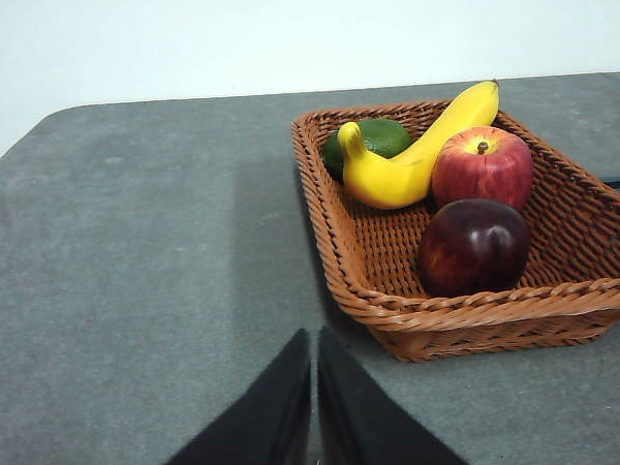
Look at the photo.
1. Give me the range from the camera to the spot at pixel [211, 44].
~64.9 centimetres
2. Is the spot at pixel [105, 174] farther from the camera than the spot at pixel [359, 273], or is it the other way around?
the spot at pixel [105, 174]
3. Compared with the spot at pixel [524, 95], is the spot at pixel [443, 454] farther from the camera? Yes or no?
no
